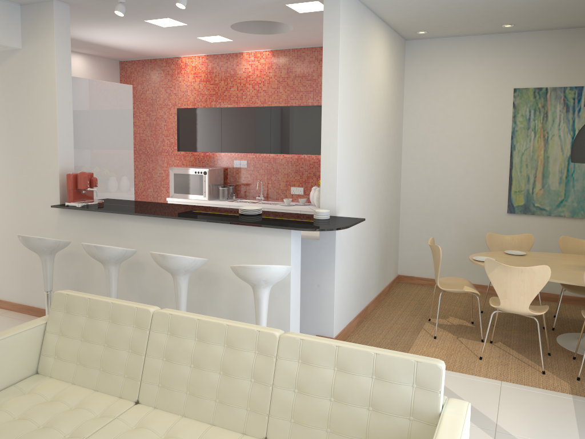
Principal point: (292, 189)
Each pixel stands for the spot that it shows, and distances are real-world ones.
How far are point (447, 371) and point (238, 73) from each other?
519 cm

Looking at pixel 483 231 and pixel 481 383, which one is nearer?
pixel 481 383

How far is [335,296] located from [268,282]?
1157mm

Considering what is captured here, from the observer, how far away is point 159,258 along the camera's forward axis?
12.6 ft

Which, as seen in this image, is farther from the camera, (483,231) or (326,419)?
(483,231)

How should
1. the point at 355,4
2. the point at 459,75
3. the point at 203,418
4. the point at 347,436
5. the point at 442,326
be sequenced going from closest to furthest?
the point at 347,436
the point at 203,418
the point at 355,4
the point at 442,326
the point at 459,75

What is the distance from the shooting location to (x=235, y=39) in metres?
6.65

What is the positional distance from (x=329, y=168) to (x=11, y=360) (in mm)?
2757

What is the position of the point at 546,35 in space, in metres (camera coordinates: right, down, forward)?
(2.94, -1.78, 5.86)

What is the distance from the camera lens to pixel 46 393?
2834 mm

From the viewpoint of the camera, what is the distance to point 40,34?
16.3 ft

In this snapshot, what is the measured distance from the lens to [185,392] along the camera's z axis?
2634 millimetres

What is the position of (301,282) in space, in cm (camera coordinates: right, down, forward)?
(8, 86, 468)

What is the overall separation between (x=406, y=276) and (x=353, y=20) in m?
3.58

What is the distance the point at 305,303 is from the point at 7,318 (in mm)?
3142

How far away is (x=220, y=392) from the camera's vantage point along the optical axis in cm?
254

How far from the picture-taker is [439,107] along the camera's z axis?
643 centimetres

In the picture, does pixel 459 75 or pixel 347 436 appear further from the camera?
pixel 459 75

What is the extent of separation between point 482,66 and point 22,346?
5604 mm

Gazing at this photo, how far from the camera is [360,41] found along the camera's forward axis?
4.83 metres

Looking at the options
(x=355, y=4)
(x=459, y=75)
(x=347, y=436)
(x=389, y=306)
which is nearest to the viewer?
(x=347, y=436)

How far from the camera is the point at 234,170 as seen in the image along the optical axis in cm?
779

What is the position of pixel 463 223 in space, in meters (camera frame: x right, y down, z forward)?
(2.17, 0.43, 6.41)
